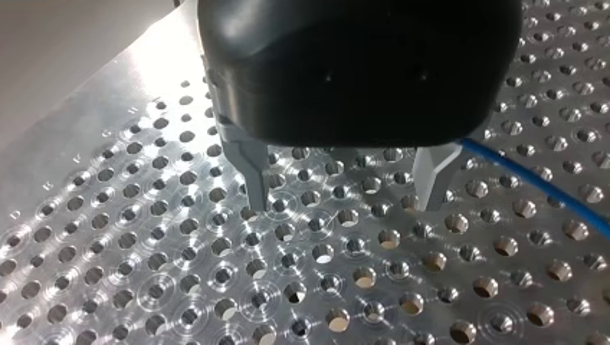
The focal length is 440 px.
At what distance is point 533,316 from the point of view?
0.160 m

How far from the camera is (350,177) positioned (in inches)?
7.97

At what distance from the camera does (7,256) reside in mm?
204

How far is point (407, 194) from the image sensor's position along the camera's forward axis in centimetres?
19.3

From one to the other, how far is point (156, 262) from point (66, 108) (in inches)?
5.07

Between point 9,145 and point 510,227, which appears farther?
point 9,145

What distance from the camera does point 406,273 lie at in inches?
6.79

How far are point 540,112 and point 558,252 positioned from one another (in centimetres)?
7.3

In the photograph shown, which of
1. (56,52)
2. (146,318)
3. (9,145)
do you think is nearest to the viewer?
(146,318)

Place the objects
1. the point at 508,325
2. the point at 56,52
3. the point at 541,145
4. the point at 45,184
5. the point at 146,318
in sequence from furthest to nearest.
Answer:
the point at 56,52, the point at 45,184, the point at 541,145, the point at 146,318, the point at 508,325

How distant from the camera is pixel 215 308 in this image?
0.175 metres

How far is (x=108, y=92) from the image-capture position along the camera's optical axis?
0.261 meters

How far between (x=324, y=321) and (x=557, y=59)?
180 millimetres

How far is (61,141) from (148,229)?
0.088 m

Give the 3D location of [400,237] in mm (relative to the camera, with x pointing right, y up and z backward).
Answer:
(38, -21, -181)

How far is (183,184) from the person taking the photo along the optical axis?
0.214 metres

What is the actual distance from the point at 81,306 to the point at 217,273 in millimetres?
59

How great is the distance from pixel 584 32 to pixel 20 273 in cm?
30.6

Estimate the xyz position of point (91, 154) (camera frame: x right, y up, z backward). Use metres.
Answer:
(-0.117, 0.017, -0.234)

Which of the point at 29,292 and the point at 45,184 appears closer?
the point at 29,292

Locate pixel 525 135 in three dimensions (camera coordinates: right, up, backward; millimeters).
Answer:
(99, 23, -202)

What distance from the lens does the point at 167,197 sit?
0.210m

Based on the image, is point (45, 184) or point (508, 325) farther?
point (45, 184)
